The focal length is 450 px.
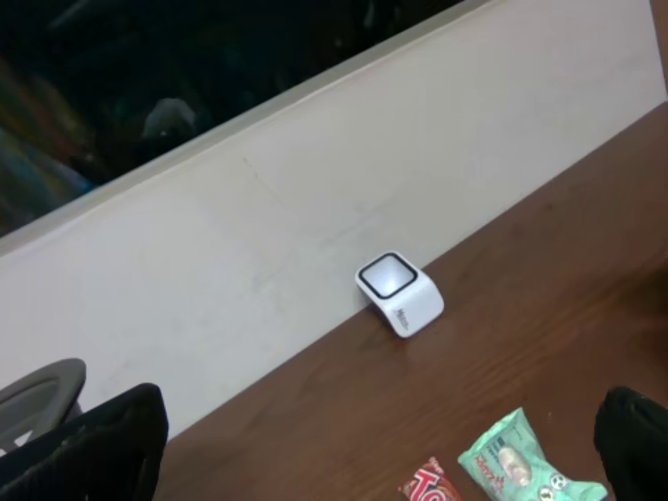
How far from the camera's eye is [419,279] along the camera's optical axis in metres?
0.658

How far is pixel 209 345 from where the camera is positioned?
720mm

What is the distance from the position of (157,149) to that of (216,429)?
1.416ft

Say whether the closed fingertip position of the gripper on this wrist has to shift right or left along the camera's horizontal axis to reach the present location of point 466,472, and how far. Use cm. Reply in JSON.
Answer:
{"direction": "right", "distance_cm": 12.2}

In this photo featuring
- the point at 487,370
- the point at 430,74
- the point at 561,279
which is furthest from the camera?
the point at 430,74

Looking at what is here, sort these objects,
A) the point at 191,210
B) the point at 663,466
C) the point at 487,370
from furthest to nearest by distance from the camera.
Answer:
the point at 191,210 > the point at 487,370 > the point at 663,466

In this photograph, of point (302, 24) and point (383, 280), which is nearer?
point (383, 280)

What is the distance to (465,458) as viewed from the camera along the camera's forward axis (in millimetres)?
413

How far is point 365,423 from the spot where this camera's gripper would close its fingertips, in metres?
0.493

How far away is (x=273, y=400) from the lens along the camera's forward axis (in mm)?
688

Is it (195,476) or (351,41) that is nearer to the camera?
(195,476)

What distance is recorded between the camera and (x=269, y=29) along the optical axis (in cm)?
73.9

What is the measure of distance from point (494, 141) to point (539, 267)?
0.886 ft

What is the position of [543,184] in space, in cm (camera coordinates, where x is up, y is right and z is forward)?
(13.1, 41.4, 85.8)

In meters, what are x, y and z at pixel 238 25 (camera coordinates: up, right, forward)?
(0.353, -0.148, 0.724)

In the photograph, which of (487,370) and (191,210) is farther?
(191,210)

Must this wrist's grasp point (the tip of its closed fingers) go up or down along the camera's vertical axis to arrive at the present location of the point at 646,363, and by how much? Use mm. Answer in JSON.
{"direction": "down", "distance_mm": 83}

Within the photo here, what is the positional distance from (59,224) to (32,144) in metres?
0.127

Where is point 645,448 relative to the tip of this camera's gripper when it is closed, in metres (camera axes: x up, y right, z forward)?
(-0.001, 0.046, -0.021)

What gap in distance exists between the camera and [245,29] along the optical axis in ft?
2.392

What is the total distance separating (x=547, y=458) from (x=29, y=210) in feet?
2.373

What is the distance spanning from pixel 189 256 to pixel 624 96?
0.889 metres

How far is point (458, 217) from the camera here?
81.2cm

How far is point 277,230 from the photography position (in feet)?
2.342

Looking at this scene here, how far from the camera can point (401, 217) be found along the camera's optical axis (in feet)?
2.545

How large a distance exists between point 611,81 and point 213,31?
753mm

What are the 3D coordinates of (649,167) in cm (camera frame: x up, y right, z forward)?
(14.6, 55.4, 74.1)
